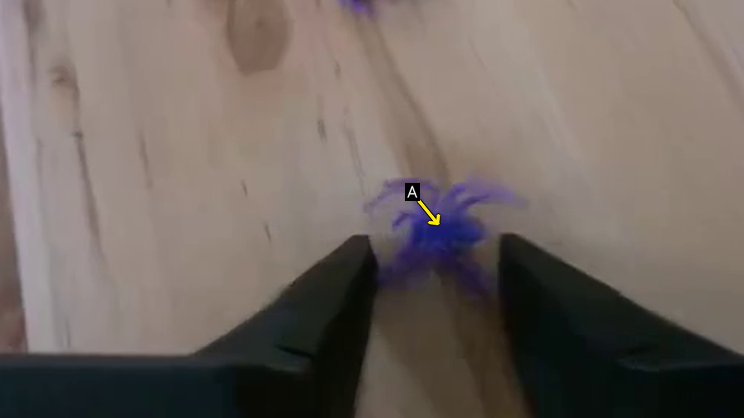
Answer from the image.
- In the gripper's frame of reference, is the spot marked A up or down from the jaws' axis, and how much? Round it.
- 1 cm up
